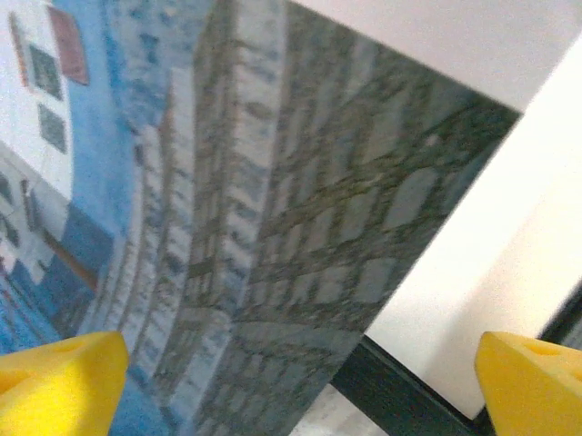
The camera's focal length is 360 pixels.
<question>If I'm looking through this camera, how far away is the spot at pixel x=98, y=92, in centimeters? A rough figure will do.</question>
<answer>Measured from the camera, the spot at pixel x=98, y=92 is 18 centimeters away.</answer>
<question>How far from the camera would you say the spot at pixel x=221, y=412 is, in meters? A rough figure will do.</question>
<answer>In this image, the depth of the spot at pixel x=221, y=412 is roughly 0.16 meters.</answer>
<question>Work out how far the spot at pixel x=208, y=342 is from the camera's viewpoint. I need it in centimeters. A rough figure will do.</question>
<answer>The spot at pixel x=208, y=342 has a depth from the camera of 16 centimeters.</answer>
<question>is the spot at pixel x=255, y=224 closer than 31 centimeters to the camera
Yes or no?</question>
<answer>yes</answer>
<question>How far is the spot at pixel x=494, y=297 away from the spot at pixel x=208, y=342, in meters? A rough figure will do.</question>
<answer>The spot at pixel x=208, y=342 lies at a distance from the spot at pixel x=494, y=297 of about 0.12 meters.</answer>
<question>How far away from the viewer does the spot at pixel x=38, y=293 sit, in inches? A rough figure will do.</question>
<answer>The depth of the spot at pixel x=38, y=293 is 8 inches.</answer>
